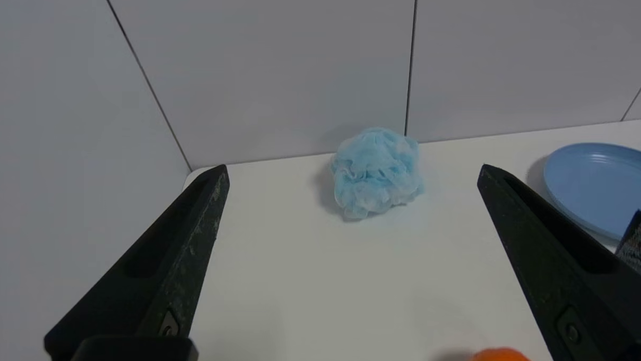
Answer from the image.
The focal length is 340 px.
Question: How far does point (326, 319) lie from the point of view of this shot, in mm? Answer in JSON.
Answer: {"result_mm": 408}

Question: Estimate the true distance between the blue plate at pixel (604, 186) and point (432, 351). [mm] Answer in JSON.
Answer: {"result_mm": 375}

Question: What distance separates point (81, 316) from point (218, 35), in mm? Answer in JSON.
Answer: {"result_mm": 483}

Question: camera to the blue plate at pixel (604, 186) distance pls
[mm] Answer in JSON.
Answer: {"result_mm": 501}

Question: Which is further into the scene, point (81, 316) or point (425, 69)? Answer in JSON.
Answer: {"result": "point (425, 69)"}

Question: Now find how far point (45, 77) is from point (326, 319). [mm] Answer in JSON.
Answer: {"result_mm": 395}

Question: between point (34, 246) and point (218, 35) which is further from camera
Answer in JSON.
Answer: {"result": "point (218, 35)"}

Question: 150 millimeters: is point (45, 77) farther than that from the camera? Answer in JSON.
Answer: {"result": true}

